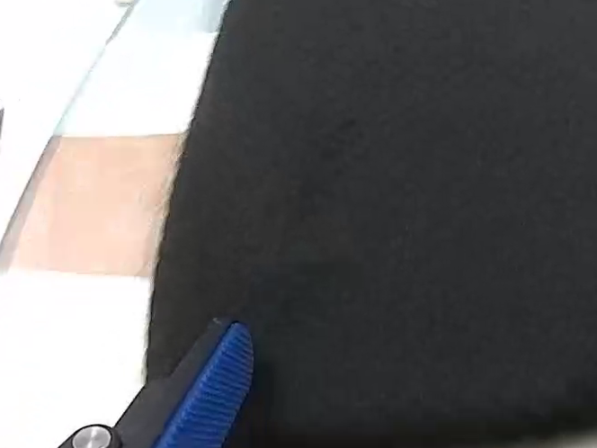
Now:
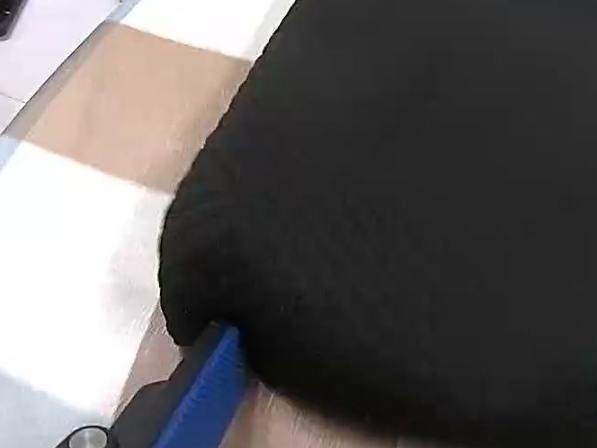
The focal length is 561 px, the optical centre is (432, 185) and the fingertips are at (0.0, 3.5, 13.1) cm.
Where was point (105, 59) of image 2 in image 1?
[59, 173]
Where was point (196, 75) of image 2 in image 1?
[140, 162]
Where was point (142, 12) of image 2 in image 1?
[79, 117]
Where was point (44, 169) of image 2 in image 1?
[32, 286]
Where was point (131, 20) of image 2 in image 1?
[72, 129]
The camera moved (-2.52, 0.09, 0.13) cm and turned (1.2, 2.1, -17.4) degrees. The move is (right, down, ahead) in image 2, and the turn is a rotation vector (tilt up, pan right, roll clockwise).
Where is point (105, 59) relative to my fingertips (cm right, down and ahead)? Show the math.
In image 1: (59, 173)
Lens distortion: too large to triangulate
Depth ≈ 18.3 cm
Right of the camera ≈ -12.4 cm
Down from the camera ≈ -4.8 cm
Offset = (right, down, depth) − fingertips = (-12.4, -4.8, 18.3) − (0.0, 3.5, 13.1) = (-12.4, -8.3, 5.2) cm
Between the fingers? no
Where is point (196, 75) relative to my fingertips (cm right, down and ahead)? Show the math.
In image 1: (140, 162)
Lens distortion: too large to triangulate
Depth ≈ 19.2 cm
Right of the camera ≈ -8.8 cm
Down from the camera ≈ -4.1 cm
Offset = (right, down, depth) − fingertips = (-8.8, -4.1, 19.2) − (0.0, 3.5, 13.1) = (-8.8, -7.6, 6.1) cm
Between the fingers? no
